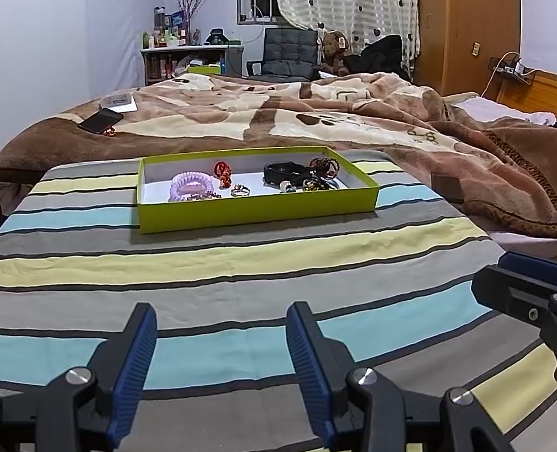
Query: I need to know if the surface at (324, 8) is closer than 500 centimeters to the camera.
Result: Yes.
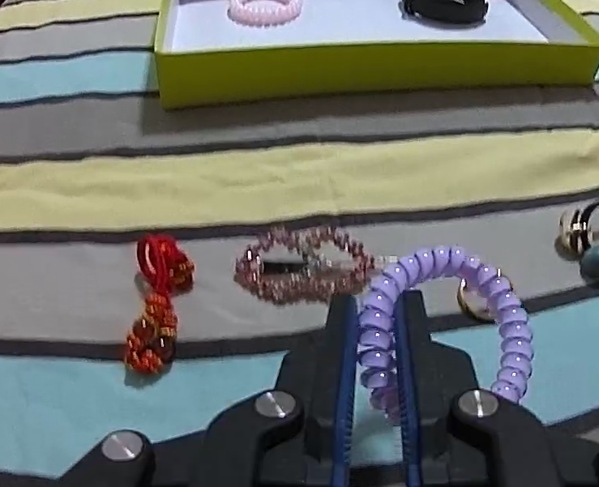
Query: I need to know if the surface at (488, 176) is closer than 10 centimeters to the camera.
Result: No.
